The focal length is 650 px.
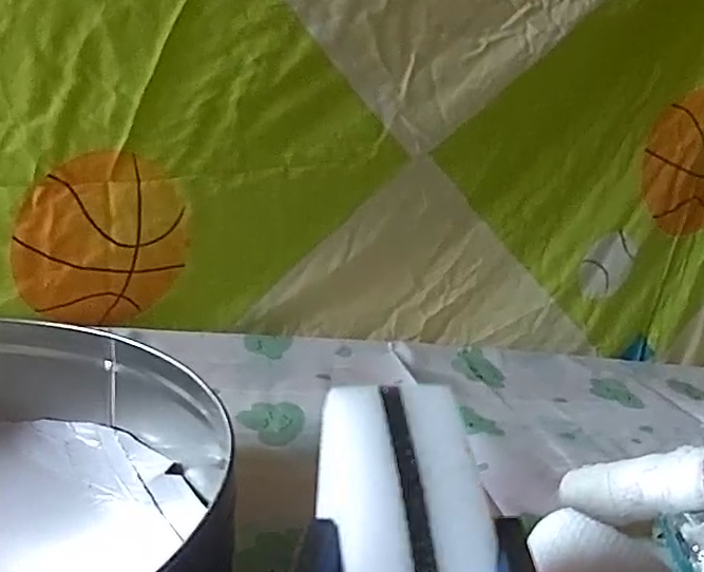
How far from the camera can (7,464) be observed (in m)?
0.28

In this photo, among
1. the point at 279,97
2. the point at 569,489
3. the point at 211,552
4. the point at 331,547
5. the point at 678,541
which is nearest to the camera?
the point at 331,547

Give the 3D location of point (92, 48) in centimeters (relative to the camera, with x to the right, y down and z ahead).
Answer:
(-19.4, -18.1, 43.2)

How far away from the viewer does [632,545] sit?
0.17 meters

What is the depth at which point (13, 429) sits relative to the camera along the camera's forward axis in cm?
31.2

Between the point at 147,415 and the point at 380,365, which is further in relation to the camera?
the point at 380,365

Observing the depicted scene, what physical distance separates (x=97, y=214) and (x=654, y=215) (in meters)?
0.50

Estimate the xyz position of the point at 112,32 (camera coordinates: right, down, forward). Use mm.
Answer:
(-179, -192, 432)

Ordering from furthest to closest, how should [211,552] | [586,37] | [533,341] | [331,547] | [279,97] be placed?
[533,341] → [586,37] → [279,97] → [211,552] → [331,547]

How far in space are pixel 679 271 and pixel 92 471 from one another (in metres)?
0.57

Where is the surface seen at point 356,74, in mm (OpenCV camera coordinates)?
(1, -165, 483)

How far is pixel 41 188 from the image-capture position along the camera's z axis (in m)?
0.45

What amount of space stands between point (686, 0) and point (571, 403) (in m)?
0.41

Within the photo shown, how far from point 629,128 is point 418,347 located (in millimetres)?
290

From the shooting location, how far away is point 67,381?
1.035 ft

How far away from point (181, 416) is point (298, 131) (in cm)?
27.2

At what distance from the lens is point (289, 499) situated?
30.2cm

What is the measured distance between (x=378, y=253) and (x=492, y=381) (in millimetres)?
143

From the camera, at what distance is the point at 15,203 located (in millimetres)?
449

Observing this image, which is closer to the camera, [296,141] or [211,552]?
[211,552]

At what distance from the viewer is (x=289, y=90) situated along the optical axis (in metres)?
0.47

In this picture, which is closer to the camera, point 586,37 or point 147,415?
point 147,415

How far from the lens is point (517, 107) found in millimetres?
525
